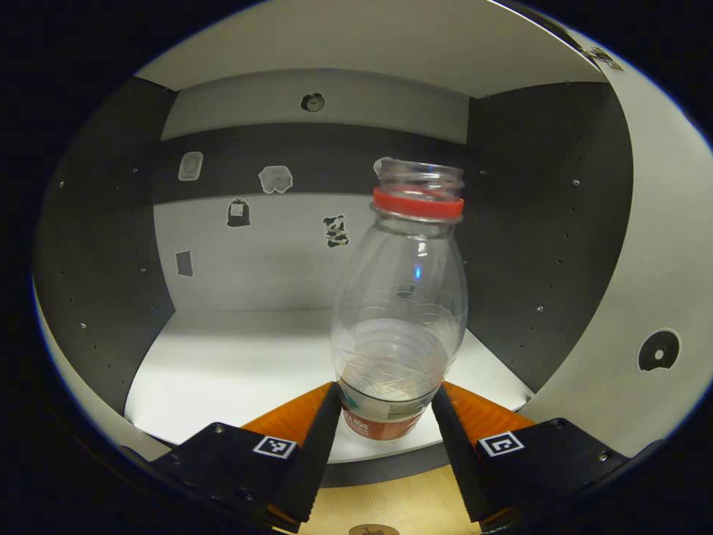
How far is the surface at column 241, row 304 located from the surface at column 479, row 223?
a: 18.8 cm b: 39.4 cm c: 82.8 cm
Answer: b
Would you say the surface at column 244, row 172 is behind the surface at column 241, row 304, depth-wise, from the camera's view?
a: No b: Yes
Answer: a
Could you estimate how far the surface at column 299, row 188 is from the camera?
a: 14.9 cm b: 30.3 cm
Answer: b
